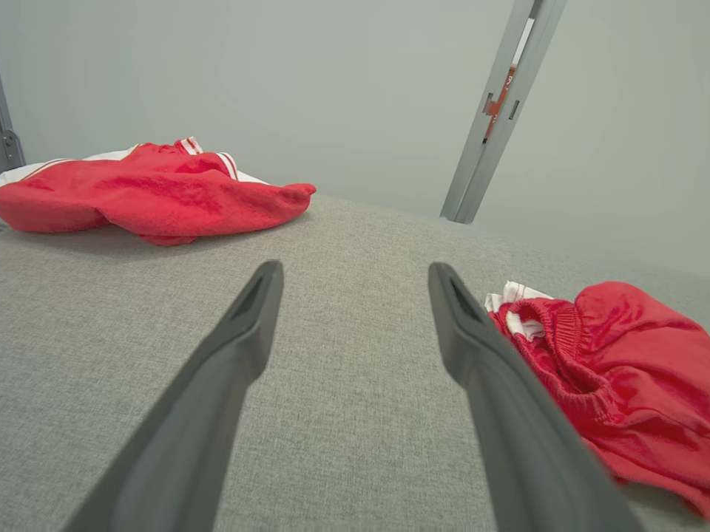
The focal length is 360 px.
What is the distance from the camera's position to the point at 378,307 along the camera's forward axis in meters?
0.29

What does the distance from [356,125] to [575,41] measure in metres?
0.40

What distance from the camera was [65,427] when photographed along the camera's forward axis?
0.18 m

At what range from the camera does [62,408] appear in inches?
7.34

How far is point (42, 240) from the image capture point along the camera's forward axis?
291 millimetres

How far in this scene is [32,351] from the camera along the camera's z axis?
20.8cm

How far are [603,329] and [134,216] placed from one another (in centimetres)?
35.5

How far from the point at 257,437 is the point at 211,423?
0.491 ft

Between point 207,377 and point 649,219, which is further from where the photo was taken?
point 649,219

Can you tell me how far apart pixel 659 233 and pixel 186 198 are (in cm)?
93.4

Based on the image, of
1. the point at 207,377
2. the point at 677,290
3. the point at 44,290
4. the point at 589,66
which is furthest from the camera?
the point at 589,66

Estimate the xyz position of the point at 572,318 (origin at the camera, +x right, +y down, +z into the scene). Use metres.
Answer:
(0.157, 0.037, 0.265)

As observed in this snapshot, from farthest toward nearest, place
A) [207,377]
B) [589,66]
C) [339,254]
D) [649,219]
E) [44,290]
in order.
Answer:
[649,219] → [589,66] → [339,254] → [44,290] → [207,377]

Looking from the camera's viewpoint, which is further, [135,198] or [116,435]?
[135,198]

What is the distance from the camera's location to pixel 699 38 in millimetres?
579

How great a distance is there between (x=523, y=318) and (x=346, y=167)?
547mm

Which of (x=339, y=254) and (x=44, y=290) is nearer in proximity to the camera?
(x=44, y=290)

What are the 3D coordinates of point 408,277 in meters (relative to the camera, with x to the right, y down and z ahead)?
(0.048, 0.010, 0.332)

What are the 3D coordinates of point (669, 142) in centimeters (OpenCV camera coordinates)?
(59.8, -23.4, 67.7)

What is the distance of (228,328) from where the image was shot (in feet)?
0.26

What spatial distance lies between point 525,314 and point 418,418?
12.2 centimetres

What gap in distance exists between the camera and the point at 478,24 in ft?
1.95

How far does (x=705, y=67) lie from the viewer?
603 millimetres
